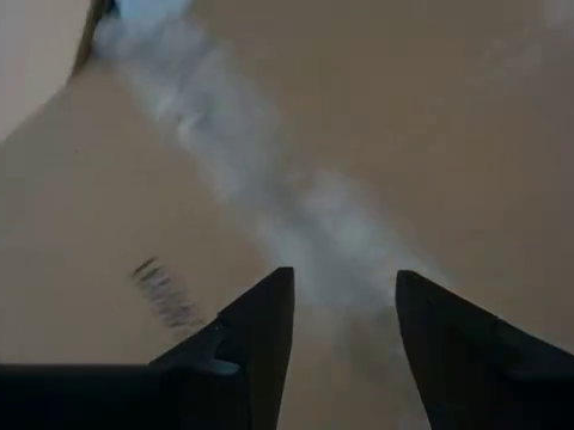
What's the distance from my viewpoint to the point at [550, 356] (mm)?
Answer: The z-distance from the camera to the point at [550, 356] is 57 millimetres.
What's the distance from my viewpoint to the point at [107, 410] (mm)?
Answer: The z-distance from the camera to the point at [107, 410] is 37 millimetres.
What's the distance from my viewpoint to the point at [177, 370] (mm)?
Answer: The z-distance from the camera to the point at [177, 370] is 36 millimetres.
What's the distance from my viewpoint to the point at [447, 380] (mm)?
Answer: The z-distance from the camera to the point at [447, 380] is 74 millimetres.
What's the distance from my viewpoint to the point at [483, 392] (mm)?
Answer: The z-distance from the camera to the point at [483, 392] is 62 millimetres.
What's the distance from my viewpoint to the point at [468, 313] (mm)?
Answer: The z-distance from the camera to the point at [468, 313] is 74 millimetres.
